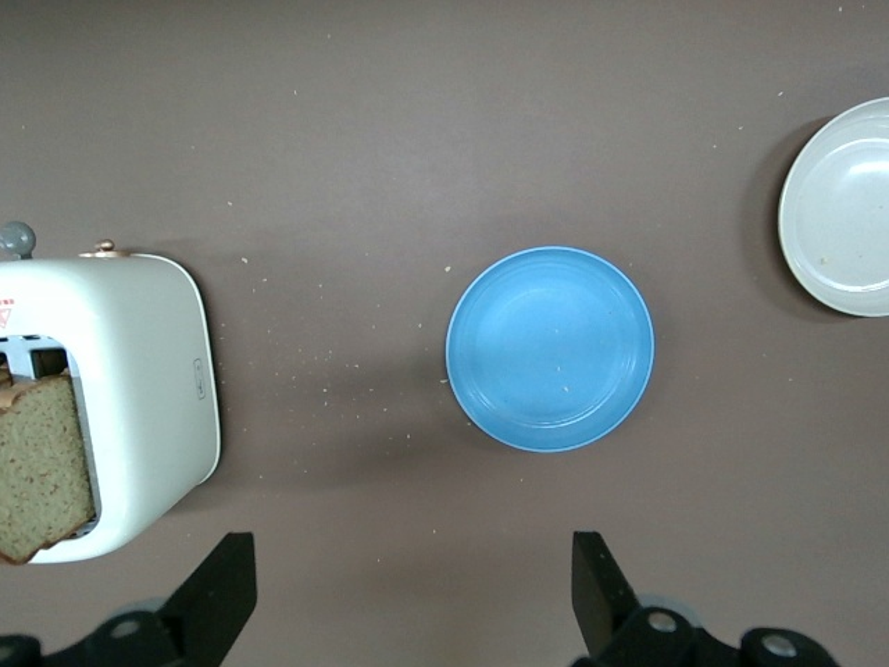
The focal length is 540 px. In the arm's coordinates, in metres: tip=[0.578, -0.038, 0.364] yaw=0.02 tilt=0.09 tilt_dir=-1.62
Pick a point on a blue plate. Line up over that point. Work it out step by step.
Blue plate: at (550, 348)
Going straight down, the gripper lands at: (441, 334)
Gap right in the picture ≈ 0.107 m
Gap up in the picture ≈ -0.014 m
Picture right, in the arm's axes = (cos(yaw), sin(yaw)) = (cos(0.02), sin(0.02)) = (1.000, 0.020)
Picture up, in the arm's axes = (-sin(yaw), cos(yaw)) = (-0.020, 1.000)
Move = gap right · picture right + gap up · picture up = 0.107 · (1.000, 0.020) + (-0.014) · (-0.020, 1.000) = (0.107, -0.012) m
New position = tip + move = (0.578, -0.038) + (0.107, -0.012) = (0.685, -0.050) m
Length of the move = √(0.107² + (-0.012)²) = 0.108 m
Lined up before moving (within 0.02 m)? 0.108 ≥ 0.02, so no
